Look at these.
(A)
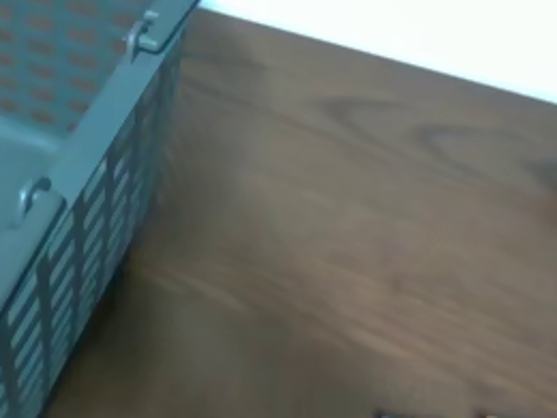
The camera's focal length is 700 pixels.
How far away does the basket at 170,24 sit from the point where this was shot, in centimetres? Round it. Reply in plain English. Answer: Somewhere near 31 cm.
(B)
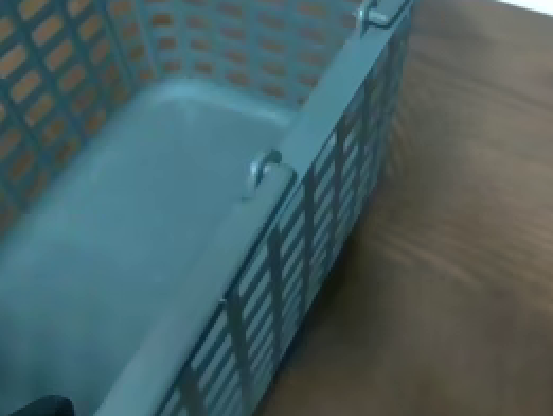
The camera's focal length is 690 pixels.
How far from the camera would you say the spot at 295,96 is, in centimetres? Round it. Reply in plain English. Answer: I'd estimate 58 cm.
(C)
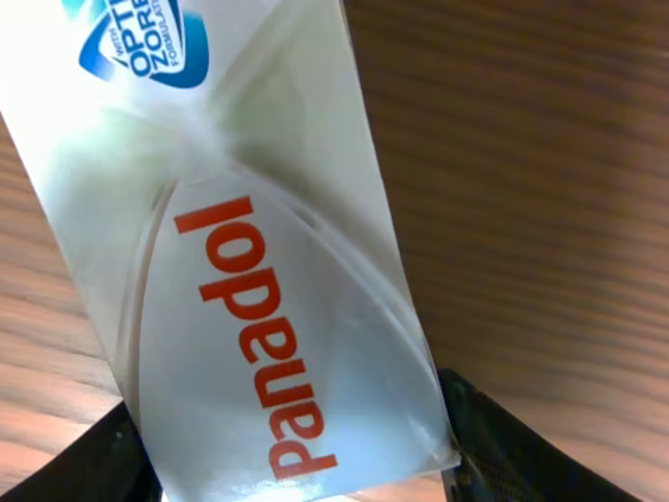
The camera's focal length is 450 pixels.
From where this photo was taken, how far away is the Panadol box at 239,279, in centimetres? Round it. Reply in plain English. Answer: Close to 7 cm.
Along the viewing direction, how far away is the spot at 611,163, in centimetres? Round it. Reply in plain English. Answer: Its depth is about 9 cm.
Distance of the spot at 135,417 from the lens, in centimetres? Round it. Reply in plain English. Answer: About 7 cm.
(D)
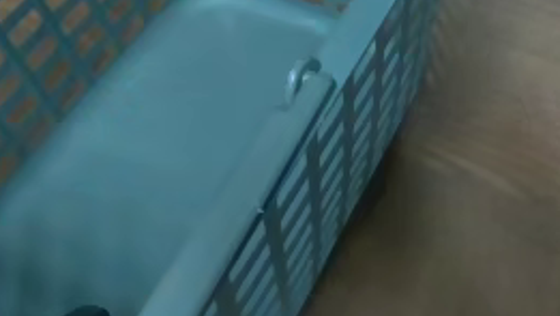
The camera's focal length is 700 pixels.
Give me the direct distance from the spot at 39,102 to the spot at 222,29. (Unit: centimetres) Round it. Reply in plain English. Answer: My estimate is 15 cm.
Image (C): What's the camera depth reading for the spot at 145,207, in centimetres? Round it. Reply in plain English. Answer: About 6 cm.
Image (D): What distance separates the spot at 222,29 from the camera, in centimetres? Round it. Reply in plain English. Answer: That's 61 cm.
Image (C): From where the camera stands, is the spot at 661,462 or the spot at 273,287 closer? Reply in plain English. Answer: The spot at 273,287 is nearer.
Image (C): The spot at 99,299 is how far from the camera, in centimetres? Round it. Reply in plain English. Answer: The depth is 7 cm.
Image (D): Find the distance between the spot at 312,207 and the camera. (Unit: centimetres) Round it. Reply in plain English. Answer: It's about 36 cm away.
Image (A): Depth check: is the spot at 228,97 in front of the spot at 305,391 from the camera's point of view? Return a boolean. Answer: False
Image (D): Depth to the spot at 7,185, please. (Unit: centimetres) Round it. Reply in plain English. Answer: It's 53 cm away.
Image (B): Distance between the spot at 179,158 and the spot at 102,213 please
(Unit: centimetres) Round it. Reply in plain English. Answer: Around 7 cm.
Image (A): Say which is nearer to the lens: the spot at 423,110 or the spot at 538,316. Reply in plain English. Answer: The spot at 538,316 is the nearer one.
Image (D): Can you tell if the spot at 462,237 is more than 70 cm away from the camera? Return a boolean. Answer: False
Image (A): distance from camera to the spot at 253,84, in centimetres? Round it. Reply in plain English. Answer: 70 cm.
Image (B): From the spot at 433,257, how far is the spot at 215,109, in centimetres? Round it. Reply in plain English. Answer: The distance is about 23 cm.
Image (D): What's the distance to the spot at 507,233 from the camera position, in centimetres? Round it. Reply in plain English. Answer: I'd estimate 50 cm.
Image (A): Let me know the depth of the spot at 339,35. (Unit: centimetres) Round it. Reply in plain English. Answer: Close to 76 cm.
